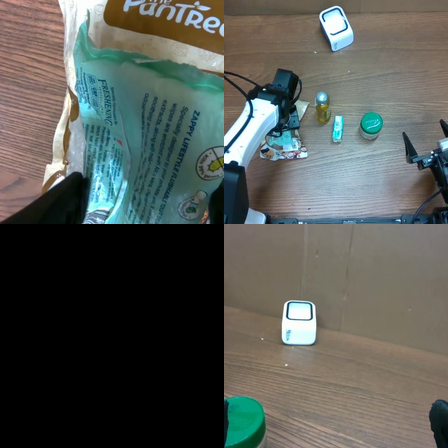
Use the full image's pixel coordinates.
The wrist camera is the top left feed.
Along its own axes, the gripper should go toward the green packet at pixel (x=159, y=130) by 0.007 metres to the right and 0.036 metres up.
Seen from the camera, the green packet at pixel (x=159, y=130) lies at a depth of 0.069 metres.
